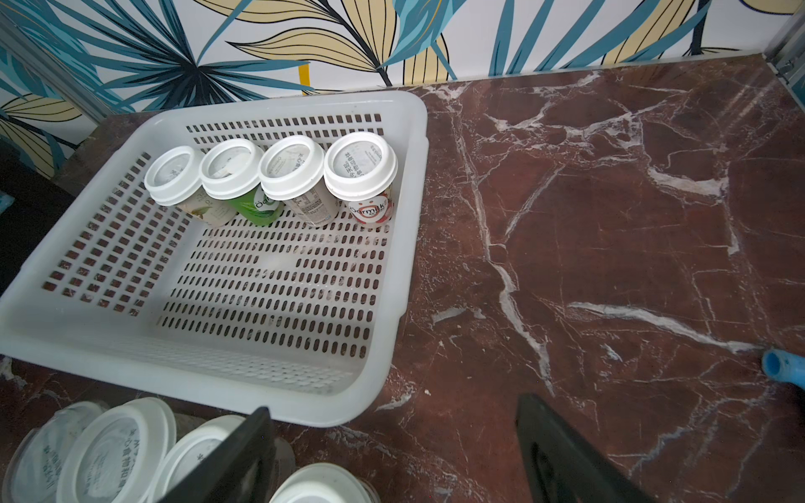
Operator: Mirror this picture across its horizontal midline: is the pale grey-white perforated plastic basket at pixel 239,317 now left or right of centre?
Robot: left
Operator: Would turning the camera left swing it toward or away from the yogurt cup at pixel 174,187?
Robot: toward
